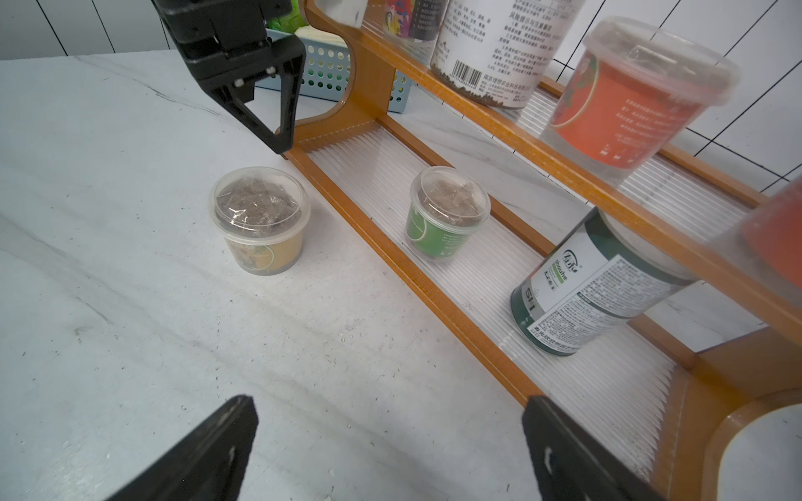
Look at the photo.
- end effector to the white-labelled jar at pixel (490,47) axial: 15.6 cm
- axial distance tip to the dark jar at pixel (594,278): 10.9 cm
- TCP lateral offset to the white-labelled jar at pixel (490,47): Right 6.2 cm
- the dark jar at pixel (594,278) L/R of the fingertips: Right
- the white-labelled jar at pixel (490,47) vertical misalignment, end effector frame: Up 11.7 cm
